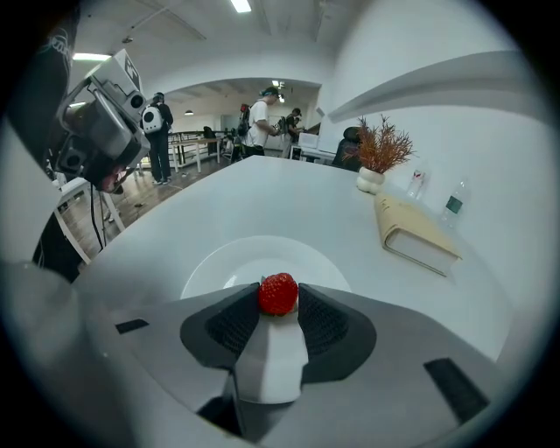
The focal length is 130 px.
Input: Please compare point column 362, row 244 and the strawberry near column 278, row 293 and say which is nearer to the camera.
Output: Going with the strawberry near column 278, row 293.
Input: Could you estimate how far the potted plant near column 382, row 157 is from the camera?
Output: Maybe 13.1 inches.
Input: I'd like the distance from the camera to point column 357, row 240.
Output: It's about 7.6 inches away.
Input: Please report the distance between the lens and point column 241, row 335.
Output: Looks like 2.9 inches.
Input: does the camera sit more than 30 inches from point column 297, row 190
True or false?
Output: False
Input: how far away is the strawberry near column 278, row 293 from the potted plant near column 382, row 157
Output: Best guess: 18.8 inches.
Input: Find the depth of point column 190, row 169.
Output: Close to 114.6 inches.
